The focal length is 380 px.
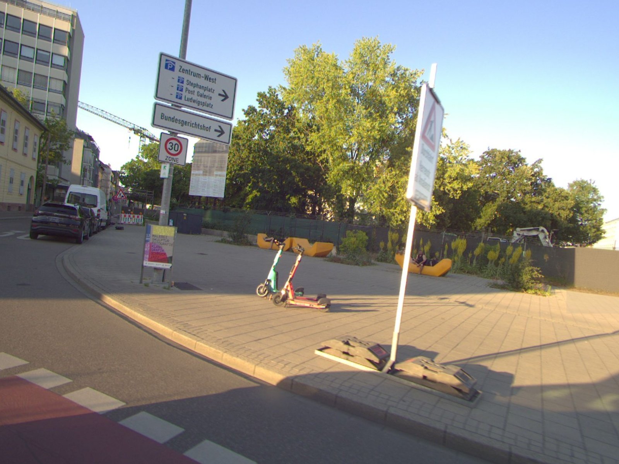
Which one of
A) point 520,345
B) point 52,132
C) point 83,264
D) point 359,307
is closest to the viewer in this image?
point 520,345

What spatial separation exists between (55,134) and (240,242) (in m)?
32.9

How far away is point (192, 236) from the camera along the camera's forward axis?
29.0 m

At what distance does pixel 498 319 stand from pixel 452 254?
17022 mm

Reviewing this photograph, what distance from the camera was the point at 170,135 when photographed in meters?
8.18

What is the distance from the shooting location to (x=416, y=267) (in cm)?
2044

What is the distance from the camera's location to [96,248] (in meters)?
13.9

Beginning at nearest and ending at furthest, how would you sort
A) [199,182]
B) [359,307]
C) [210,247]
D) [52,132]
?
[359,307] → [210,247] → [199,182] → [52,132]

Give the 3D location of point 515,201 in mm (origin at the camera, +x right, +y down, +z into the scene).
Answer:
(42923, -6091, 80234)

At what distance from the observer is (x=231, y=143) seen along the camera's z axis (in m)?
8.74

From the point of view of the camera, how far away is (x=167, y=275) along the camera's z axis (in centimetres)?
942

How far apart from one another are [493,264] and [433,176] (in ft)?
64.7

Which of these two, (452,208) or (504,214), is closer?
(452,208)

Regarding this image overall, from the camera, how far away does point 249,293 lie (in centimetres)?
855

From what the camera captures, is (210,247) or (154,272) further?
(210,247)

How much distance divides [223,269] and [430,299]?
262 inches

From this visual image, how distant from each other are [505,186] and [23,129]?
79642 mm

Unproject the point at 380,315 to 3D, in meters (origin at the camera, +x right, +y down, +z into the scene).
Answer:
(1.47, 1.68, 7.95)

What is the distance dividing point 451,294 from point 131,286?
1078cm

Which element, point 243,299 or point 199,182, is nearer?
point 243,299

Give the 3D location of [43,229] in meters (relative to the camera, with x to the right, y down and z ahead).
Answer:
(-9.83, -0.08, 14.01)

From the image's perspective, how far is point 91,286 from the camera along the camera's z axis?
715cm

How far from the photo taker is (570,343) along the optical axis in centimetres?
778
